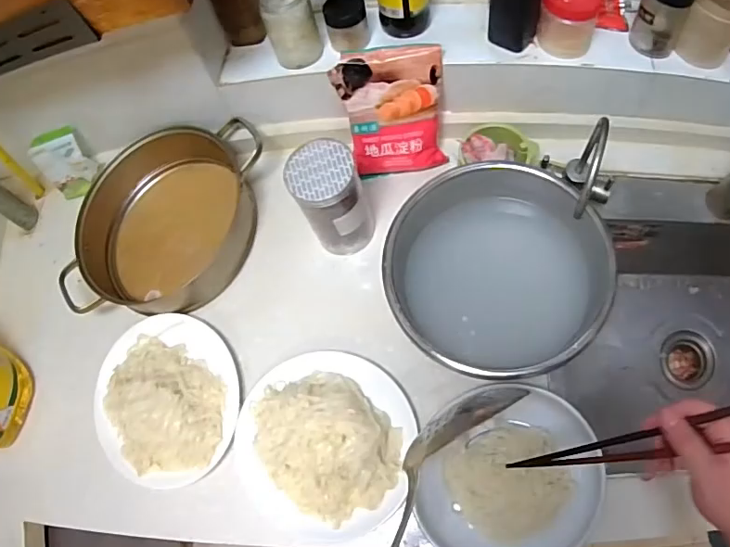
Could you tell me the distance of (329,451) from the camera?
656mm

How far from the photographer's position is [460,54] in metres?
0.710

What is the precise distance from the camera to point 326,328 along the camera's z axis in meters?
0.771

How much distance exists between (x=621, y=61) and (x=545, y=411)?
18.84 inches

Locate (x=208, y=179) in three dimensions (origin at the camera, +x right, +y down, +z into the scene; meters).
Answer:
(-0.253, -0.154, 0.887)

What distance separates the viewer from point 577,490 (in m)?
0.604

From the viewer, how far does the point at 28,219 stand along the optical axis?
927 mm

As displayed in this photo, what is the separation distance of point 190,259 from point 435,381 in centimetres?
42.3

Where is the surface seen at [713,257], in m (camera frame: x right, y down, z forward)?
(0.633, -0.049, 0.912)

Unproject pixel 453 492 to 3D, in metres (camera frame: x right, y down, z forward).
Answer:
(0.104, 0.268, 0.658)

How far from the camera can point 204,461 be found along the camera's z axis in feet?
2.319

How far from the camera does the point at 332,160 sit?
0.664 meters

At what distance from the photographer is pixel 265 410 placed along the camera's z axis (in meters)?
0.701

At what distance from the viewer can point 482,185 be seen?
2.203 ft

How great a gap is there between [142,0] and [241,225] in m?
0.381
